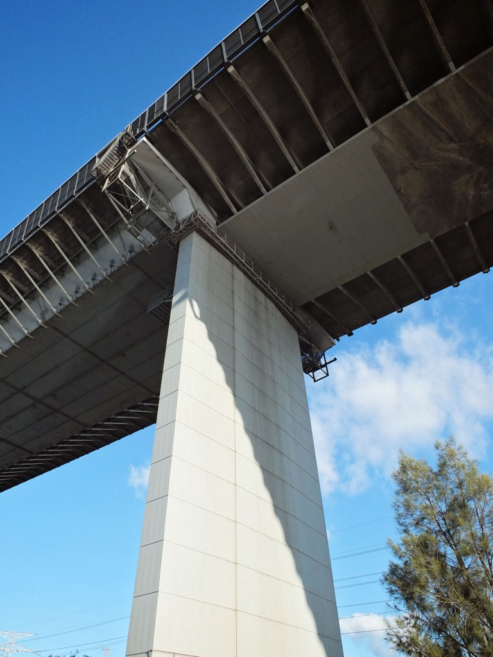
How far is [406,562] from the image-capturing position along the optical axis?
1605 cm

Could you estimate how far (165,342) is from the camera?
1008 inches

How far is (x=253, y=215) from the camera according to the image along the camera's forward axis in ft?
67.6

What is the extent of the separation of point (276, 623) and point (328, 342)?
15232mm

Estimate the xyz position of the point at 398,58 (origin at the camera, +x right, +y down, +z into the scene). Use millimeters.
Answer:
(5355, -9503, 17078)

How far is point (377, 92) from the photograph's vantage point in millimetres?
17766

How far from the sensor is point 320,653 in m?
14.8

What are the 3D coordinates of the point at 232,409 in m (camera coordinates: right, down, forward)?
(-0.46, 2.70, 16.17)

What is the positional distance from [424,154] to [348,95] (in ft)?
11.9

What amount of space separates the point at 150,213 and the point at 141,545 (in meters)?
13.1

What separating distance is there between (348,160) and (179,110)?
6.79 meters

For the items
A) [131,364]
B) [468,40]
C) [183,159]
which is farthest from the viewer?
[131,364]

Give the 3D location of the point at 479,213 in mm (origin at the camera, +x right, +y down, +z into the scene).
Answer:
(9868, -4846, 20562)

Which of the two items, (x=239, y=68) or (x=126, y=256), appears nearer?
(x=239, y=68)

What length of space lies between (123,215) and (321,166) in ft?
26.7

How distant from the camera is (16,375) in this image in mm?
27875

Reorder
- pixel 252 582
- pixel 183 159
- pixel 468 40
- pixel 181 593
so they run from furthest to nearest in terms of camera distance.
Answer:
pixel 183 159, pixel 468 40, pixel 252 582, pixel 181 593

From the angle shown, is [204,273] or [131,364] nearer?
[204,273]

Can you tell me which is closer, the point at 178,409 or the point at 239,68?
the point at 178,409

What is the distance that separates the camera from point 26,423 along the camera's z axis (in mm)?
31766

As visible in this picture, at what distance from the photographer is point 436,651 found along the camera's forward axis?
45.1ft

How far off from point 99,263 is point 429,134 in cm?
1497

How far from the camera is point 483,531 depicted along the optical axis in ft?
50.7
